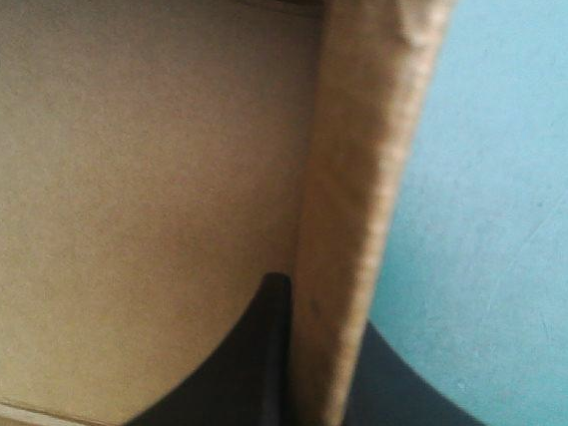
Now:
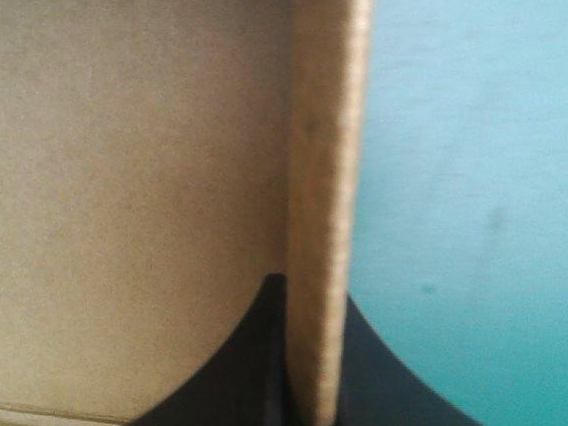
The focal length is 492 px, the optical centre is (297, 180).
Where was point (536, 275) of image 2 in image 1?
out of view
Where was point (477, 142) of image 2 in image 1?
out of view
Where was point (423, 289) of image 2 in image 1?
out of view
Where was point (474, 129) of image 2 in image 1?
out of view
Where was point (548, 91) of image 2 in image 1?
out of view
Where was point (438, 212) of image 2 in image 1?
out of view
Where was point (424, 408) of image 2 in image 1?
on the gripper
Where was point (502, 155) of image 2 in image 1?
out of view
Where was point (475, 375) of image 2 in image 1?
out of view
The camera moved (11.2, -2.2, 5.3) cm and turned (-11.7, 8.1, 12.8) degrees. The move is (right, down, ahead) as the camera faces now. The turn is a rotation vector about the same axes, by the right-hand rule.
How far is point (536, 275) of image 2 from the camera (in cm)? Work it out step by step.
Match in image 1: out of view, so can't triangulate
Estimated depth ≈ 21.0 cm
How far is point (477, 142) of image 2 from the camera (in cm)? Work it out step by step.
Match in image 1: out of view, so can't triangulate
Estimated depth ≈ 19.9 cm
